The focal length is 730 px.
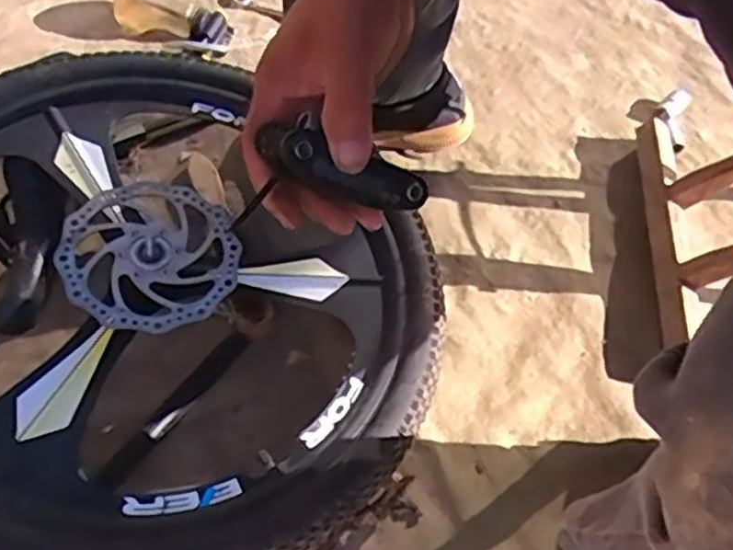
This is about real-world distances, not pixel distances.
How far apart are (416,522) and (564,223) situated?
36.4 cm

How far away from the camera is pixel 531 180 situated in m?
0.842

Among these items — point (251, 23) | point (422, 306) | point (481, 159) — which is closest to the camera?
point (422, 306)

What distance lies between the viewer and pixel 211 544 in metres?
0.524

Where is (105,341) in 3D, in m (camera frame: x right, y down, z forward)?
(-0.221, 0.057, 0.604)

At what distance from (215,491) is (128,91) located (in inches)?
16.49

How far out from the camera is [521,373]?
72.5 centimetres

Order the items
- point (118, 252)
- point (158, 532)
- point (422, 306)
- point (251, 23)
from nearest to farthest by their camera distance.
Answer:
point (158, 532) → point (118, 252) → point (422, 306) → point (251, 23)

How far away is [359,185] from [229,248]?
0.963 ft

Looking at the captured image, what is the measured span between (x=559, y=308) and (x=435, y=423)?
177 mm

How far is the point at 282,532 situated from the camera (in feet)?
1.767

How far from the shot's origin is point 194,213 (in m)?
0.650

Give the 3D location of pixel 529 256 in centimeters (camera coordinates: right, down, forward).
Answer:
(17.5, -2.0, 79.2)

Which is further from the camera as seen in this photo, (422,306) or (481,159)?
(481,159)

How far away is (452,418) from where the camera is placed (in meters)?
0.708

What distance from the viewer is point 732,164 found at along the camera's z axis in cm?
73.6

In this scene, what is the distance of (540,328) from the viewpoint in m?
0.744

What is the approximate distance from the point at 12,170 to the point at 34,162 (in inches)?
0.99

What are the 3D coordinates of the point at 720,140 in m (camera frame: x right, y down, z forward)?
(0.411, -0.156, 0.867)

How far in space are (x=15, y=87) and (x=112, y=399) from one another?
32.2cm

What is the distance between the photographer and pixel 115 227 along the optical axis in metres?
0.624

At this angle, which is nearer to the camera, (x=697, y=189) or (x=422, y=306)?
(x=422, y=306)
